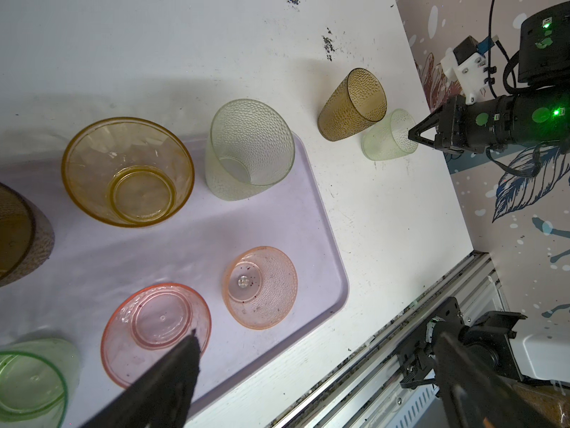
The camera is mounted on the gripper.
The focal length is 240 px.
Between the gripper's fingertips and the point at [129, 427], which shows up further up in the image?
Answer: the gripper's fingertips
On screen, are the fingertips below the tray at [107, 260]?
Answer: yep
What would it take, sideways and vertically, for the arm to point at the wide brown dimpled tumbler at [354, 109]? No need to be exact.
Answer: right 6 cm; up 5 cm
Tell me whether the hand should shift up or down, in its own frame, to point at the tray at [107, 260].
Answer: down
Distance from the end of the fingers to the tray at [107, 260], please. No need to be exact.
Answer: roughly 25 cm
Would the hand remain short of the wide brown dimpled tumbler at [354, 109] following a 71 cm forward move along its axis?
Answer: nope
